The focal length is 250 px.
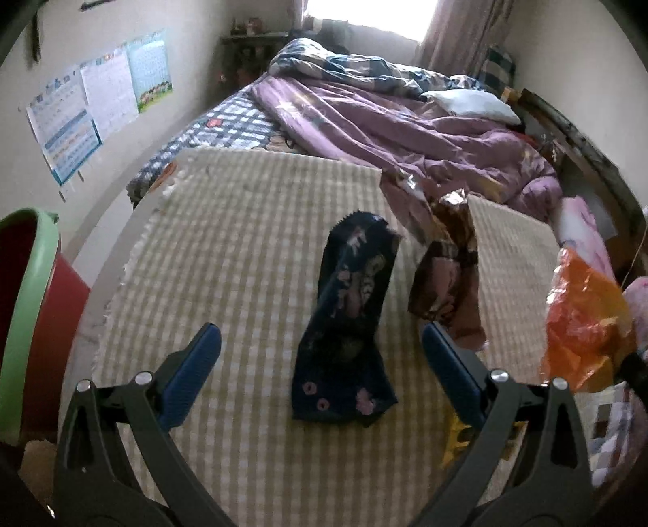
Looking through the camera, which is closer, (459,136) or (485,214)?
(485,214)

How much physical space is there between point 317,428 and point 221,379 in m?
0.064

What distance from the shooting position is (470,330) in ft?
0.436

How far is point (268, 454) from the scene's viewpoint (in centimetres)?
10.6

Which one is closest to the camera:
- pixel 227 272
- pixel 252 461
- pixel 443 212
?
pixel 252 461

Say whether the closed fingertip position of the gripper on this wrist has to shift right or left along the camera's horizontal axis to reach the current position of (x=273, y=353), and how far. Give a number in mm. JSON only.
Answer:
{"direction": "left", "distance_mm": 30}

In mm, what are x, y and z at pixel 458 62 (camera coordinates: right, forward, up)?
(1369, 1673, 1942)

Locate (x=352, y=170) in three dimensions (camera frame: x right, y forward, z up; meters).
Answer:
(0.032, 0.252, 0.089)

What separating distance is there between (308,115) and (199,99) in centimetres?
166.5

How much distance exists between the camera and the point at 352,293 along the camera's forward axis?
127 millimetres

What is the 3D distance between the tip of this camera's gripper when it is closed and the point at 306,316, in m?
0.031

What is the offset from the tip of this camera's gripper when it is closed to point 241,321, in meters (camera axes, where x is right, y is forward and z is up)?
(-0.052, 0.020, -0.008)

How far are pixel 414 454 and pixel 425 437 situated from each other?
0.013 metres

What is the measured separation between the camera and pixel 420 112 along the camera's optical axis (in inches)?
44.61

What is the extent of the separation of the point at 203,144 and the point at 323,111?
0.527 metres

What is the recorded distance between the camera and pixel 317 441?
0.114 meters

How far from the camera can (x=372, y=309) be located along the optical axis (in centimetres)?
12.9

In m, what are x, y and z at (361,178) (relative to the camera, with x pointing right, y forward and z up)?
(0.039, 0.246, 0.078)

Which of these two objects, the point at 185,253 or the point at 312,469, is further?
the point at 185,253

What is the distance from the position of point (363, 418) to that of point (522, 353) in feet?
0.529

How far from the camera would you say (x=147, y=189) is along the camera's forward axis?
0.668m

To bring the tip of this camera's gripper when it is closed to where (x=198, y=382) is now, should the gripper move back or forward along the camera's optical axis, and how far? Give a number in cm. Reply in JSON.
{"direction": "back", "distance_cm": 5.0}

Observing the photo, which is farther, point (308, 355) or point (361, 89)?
point (361, 89)

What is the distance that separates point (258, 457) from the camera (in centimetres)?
10.3

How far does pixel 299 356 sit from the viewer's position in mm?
128

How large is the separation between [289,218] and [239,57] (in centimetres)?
284.1

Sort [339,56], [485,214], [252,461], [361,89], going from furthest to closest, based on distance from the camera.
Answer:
[339,56]
[361,89]
[485,214]
[252,461]
